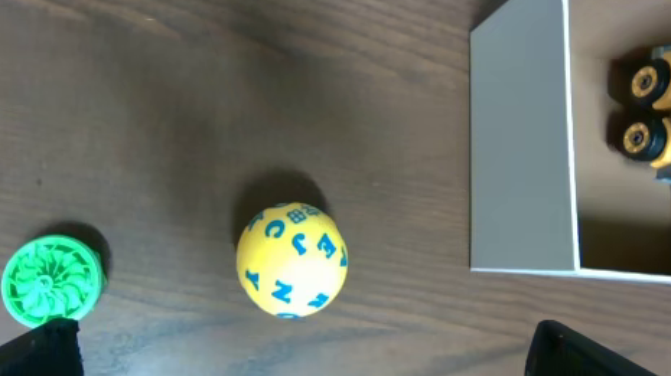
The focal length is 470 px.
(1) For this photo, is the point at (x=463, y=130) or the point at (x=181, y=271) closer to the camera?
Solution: It's the point at (x=181, y=271).
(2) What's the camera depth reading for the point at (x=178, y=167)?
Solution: Approximately 30.0 cm.
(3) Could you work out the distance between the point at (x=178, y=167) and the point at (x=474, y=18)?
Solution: ~25.9 cm
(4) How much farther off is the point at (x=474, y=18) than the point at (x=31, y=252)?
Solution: The point at (x=474, y=18) is farther by 13.5 cm.
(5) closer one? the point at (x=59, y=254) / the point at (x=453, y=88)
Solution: Should be the point at (x=59, y=254).
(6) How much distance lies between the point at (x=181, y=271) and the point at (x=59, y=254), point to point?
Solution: Just about 7.1 cm.
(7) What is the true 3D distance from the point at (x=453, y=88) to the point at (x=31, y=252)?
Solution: Around 30.7 cm, point to point.
